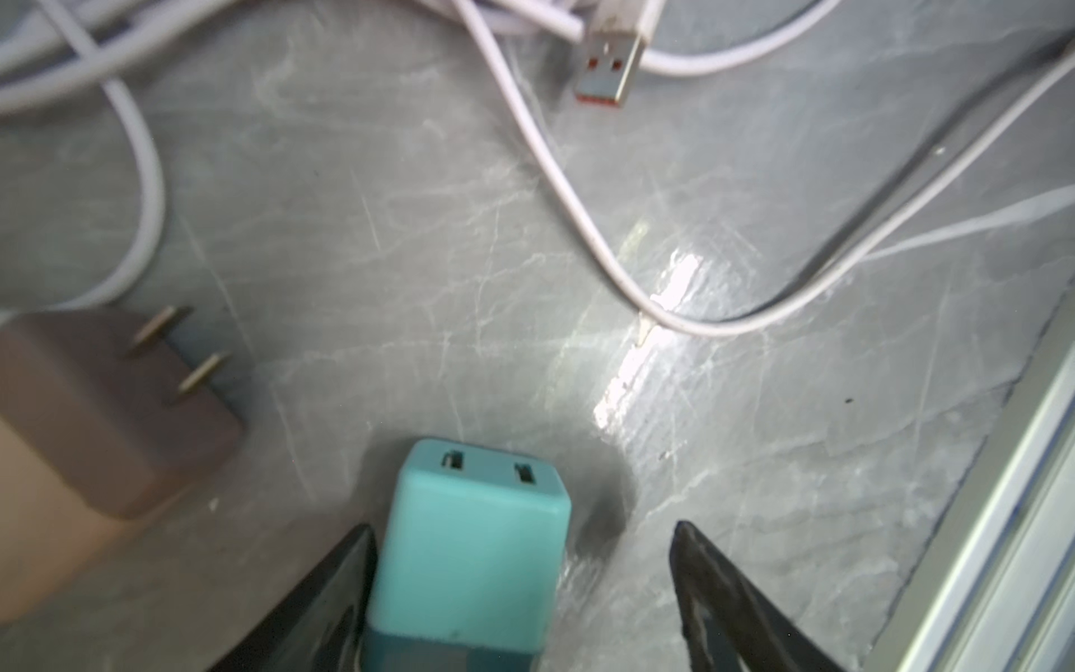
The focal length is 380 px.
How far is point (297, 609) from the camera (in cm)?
6.6
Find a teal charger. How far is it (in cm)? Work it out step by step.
Pixel: (472, 556)
Edges: (382, 552), (556, 585)
Size in pixels = sqrt((556 - 382)^2 + (585 - 552)^2) = 177 px
Actual size: about 3.7 cm
Distance from the camera = focal length * actual size / size in pixels = 380 * 3.7 / 177 = 7.9 cm
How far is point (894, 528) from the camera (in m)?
0.125
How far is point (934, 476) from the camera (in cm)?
12.5
